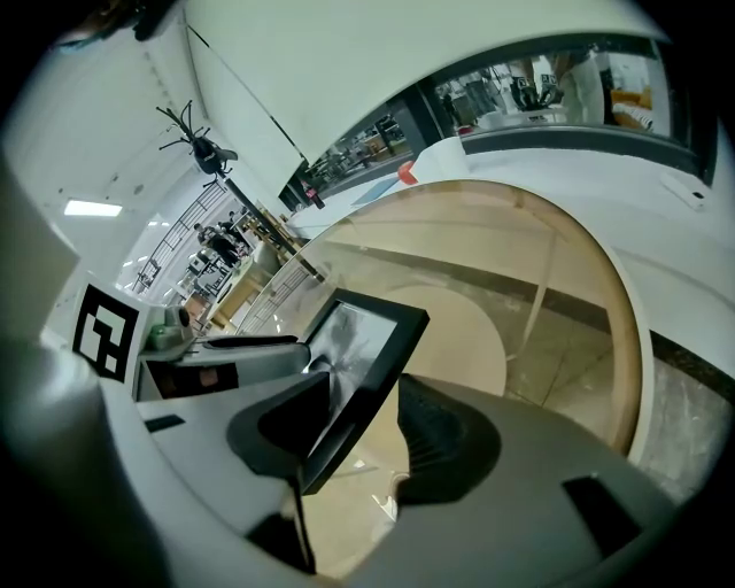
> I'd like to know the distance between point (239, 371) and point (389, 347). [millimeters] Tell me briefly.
Going straight from point (239, 371) to point (389, 347) covers 108 mm.
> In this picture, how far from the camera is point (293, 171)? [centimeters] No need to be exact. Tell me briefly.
The distance from the camera to point (293, 171) is 127 cm.
